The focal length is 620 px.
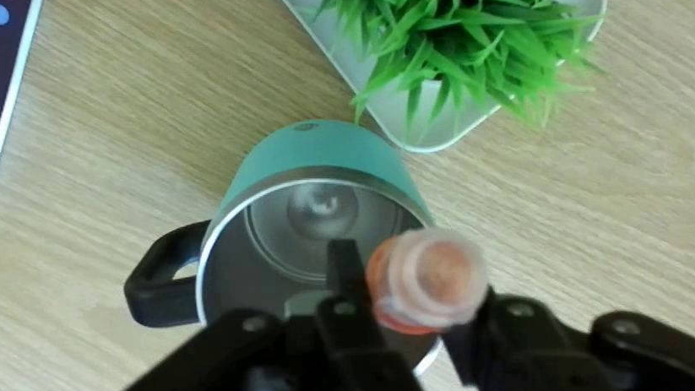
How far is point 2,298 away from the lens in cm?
32.1

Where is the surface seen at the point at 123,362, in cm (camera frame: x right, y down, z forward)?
(-12.6, 9.4, 33.6)

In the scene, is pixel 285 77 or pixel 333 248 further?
pixel 285 77

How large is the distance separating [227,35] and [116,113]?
67 millimetres

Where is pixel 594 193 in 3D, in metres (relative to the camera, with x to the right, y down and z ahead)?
(0.119, -0.001, 0.315)

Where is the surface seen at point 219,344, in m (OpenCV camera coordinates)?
(-0.023, 0.027, 0.110)

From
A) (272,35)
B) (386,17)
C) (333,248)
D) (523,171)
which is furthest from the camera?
(523,171)

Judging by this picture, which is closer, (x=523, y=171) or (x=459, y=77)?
(x=459, y=77)

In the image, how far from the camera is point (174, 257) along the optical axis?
0.256 meters

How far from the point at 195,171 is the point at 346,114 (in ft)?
0.263

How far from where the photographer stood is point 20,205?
30.6cm

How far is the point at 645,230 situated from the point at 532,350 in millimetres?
240

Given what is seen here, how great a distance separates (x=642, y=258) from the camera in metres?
0.326

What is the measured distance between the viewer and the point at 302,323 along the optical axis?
0.129m

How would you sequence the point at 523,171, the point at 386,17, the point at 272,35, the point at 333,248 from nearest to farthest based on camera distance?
the point at 333,248, the point at 386,17, the point at 272,35, the point at 523,171

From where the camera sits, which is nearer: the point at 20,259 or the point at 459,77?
the point at 459,77

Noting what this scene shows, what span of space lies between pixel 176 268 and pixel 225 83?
0.093 m

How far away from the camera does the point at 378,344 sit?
0.114m

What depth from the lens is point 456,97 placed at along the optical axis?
0.715 feet

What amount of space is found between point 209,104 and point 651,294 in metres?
0.243

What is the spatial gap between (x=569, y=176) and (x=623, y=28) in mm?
70

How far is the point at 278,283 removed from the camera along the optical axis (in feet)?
0.814

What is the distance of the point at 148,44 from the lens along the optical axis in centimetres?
28.6
